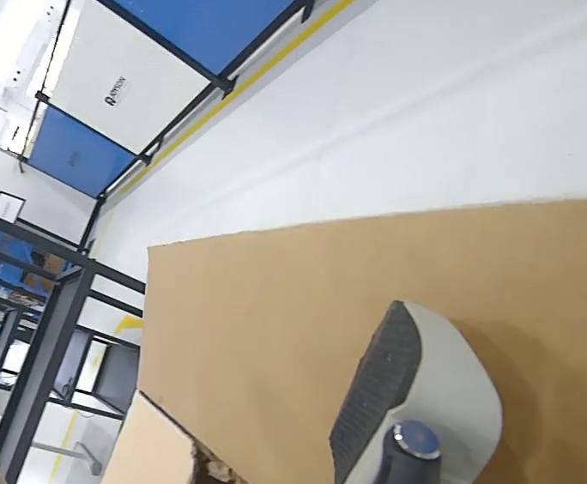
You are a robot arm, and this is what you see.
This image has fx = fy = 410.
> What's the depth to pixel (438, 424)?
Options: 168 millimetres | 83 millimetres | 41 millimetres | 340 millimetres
83 millimetres
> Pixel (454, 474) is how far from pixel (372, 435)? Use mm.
16 millimetres
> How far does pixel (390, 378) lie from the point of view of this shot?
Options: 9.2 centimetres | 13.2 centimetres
9.2 centimetres
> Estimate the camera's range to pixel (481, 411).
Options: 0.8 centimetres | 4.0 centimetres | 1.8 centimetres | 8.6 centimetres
8.6 centimetres
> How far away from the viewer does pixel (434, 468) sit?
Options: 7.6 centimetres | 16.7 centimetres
7.6 centimetres
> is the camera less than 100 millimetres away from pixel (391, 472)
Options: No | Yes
Yes
